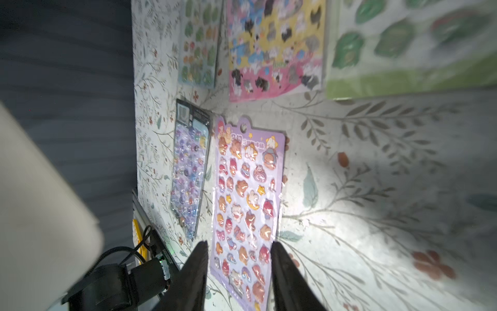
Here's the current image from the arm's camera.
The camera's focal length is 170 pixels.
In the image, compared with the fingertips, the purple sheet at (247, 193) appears higher.
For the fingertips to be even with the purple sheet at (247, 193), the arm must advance 3.2 inches.
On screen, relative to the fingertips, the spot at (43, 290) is lower.
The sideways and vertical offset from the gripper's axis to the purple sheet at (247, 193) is 0.2 inches right and 1.1 inches down.
